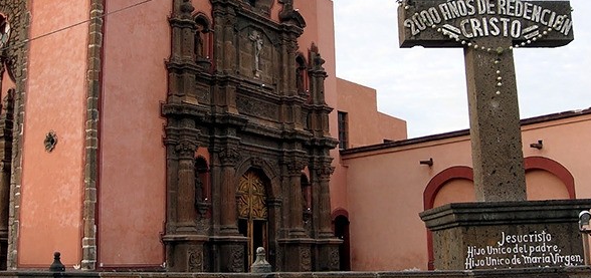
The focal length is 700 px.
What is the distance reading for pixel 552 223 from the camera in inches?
262

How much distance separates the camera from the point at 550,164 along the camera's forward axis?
17.3 metres

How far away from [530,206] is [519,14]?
2065mm

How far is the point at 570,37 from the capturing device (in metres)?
7.37

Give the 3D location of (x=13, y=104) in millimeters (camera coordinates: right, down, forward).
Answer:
(-6324, -767, 15554)

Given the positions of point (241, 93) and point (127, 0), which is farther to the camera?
point (241, 93)

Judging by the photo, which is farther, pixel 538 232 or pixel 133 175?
pixel 133 175

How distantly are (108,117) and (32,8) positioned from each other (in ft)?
11.9

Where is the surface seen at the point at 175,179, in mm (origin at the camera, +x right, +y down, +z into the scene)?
(-2582, 864, 14935)

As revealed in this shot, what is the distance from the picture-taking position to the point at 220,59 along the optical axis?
16.5 meters

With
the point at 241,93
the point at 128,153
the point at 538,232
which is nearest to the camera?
the point at 538,232

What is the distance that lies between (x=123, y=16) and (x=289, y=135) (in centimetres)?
580

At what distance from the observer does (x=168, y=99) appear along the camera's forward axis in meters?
15.1

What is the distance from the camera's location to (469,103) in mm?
7224

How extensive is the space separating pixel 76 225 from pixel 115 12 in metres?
4.39

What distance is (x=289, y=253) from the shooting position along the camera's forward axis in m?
17.8

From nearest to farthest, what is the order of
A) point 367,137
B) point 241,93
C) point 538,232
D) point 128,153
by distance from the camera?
point 538,232 → point 128,153 → point 241,93 → point 367,137

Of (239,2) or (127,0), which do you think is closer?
(127,0)

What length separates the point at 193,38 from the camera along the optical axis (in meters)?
15.8

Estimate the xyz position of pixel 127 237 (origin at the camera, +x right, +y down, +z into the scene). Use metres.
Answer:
(-3.33, 1.95, 13.75)

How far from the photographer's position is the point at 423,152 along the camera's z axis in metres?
20.4

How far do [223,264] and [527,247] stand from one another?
972 centimetres

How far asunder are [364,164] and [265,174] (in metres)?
5.04
